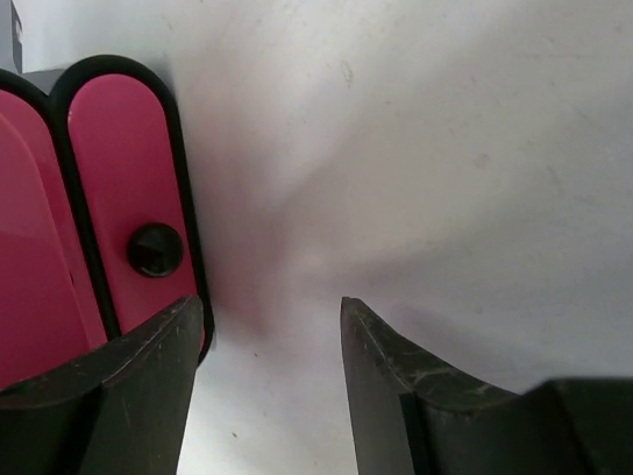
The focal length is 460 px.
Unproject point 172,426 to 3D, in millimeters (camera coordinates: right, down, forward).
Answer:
(-35, 46, 108)

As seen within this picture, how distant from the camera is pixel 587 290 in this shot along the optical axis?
4.48 inches

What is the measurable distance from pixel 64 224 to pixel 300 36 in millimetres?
146

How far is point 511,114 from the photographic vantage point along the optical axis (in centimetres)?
11.6

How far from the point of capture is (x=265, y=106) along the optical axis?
0.627 feet

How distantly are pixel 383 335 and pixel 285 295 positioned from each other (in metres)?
0.12

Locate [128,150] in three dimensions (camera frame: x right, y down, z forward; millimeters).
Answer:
(-101, -47, 240)

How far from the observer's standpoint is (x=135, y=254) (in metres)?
0.24

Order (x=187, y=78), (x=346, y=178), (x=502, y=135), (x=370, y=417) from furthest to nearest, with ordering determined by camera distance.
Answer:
1. (x=187, y=78)
2. (x=346, y=178)
3. (x=502, y=135)
4. (x=370, y=417)

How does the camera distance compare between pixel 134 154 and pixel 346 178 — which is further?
pixel 134 154

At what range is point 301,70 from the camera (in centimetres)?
16.9

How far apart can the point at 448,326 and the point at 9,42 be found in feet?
2.06

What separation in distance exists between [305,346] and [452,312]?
9.2 cm

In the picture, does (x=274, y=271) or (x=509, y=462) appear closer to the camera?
(x=509, y=462)

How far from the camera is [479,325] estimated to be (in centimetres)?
14.0

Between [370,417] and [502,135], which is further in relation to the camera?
[502,135]

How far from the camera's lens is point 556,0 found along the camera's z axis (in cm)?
10.3

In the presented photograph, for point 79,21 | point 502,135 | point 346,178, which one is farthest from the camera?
point 79,21

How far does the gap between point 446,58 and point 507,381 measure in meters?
0.09

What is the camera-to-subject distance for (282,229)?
207 millimetres

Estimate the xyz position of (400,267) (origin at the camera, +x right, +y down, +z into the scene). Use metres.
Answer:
(0.029, 0.010, 0.158)

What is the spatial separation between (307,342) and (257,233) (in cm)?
5.8

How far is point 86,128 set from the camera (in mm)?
225
